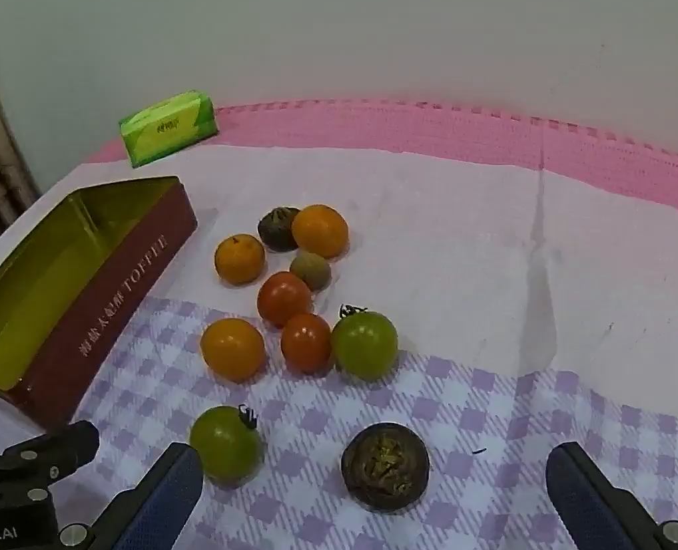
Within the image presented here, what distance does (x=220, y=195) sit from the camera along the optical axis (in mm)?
400

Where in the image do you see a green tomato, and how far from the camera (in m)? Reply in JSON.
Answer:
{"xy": [226, 445], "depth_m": 0.170}

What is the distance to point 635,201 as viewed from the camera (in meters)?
0.315

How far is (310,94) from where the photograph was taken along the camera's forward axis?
570mm

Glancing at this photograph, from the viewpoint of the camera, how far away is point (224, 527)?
163mm

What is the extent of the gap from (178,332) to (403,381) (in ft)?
0.504

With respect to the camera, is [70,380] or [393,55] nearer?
[70,380]

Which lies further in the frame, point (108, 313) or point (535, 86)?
point (535, 86)

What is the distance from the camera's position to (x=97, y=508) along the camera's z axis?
0.571 feet

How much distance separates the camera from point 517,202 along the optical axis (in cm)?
32.3

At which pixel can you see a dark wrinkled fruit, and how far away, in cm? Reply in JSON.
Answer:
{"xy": [385, 466], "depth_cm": 15.7}

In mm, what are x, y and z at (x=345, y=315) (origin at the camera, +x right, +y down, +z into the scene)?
(4, 21, 215)

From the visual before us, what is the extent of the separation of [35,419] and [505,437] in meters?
0.284

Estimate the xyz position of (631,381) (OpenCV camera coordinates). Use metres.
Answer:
(0.167, 0.057, 0.186)

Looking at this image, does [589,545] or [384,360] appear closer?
[589,545]

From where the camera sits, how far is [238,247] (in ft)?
0.925

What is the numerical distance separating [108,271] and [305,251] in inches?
5.70

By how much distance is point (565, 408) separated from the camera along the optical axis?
6.61 inches

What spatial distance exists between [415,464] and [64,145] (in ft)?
3.652
